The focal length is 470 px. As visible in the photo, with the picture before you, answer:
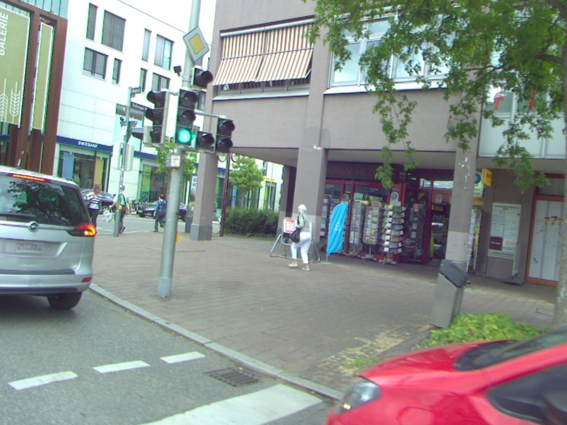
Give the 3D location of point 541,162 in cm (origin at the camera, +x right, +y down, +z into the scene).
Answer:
(665, -125, 1174)

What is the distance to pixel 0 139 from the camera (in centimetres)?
4412

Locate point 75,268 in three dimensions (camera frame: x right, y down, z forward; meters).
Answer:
(-2.40, 0.62, 5.60)

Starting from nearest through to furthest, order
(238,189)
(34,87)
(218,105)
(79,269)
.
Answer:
1. (79,269)
2. (218,105)
3. (34,87)
4. (238,189)

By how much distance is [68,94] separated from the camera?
1539 inches

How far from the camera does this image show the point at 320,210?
1416 centimetres

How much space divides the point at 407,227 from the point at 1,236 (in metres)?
13.5

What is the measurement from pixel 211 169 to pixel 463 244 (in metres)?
9.31

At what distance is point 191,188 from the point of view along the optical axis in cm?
2121

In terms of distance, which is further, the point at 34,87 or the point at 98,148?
the point at 98,148

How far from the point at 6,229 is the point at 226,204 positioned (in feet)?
54.6

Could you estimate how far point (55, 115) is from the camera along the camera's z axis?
36.1 metres

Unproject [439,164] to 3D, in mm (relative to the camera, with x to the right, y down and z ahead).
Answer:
(4960, -1465, 14681)

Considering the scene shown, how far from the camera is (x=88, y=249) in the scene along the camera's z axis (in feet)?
18.9

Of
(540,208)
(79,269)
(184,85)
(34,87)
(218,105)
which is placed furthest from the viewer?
(34,87)

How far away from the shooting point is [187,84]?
7583mm

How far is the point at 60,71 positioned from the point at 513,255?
34312 millimetres

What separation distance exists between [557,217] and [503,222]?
1455 millimetres

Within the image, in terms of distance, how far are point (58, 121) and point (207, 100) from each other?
2651 cm

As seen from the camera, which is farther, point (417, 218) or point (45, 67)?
point (45, 67)

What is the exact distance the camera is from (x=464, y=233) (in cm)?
1149

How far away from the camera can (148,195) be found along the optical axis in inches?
1825

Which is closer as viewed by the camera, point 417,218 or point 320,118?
point 320,118
